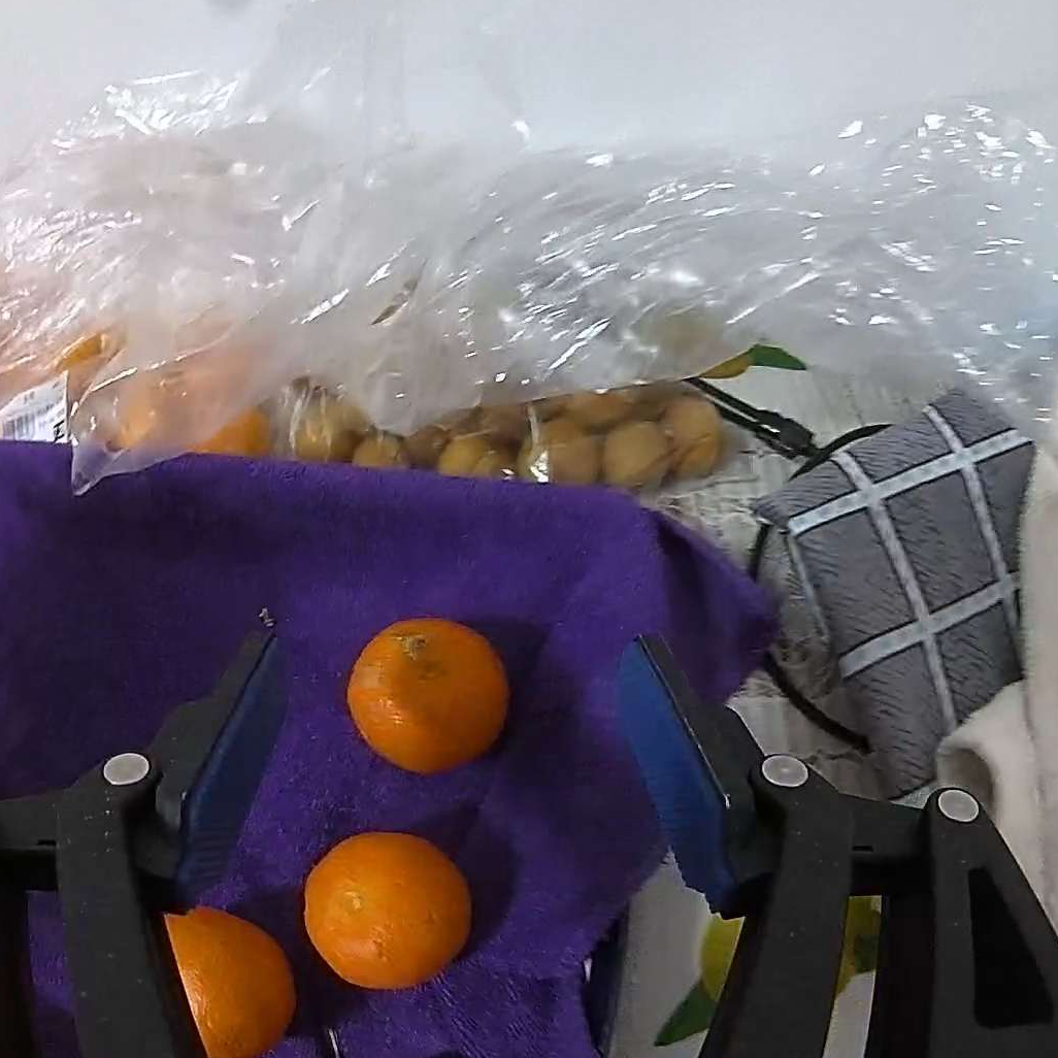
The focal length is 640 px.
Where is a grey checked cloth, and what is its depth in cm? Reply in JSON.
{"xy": [907, 564], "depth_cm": 14.5}
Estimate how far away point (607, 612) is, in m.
0.159
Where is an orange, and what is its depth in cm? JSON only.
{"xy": [428, 693], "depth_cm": 14.7}
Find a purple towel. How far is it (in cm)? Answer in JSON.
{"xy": [134, 564], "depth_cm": 20.9}
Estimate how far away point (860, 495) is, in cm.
15.9
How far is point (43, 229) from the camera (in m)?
0.216
